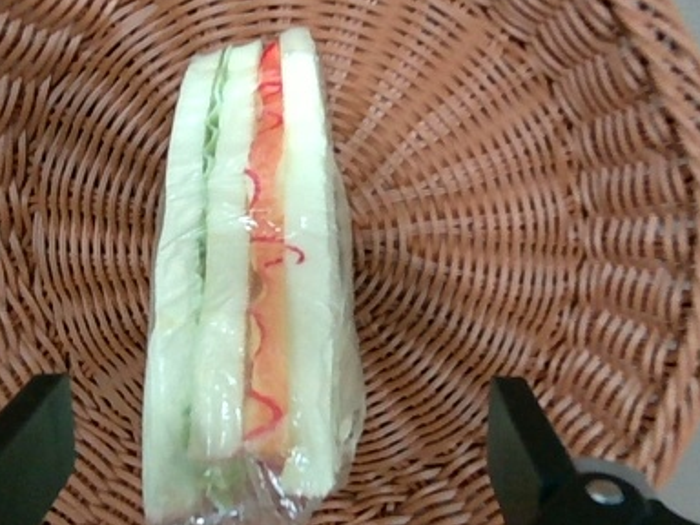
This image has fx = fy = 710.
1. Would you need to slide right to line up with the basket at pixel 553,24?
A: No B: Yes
B
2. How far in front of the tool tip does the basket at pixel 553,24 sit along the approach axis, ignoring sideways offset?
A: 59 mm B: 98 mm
B
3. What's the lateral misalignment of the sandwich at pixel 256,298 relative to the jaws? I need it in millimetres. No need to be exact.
9 mm to the left
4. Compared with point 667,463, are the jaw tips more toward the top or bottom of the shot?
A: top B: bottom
A
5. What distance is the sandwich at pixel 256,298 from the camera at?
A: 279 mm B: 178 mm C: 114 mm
B
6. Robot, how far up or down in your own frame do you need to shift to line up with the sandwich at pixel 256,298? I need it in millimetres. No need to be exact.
15 mm up
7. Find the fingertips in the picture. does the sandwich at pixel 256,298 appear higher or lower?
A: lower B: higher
B
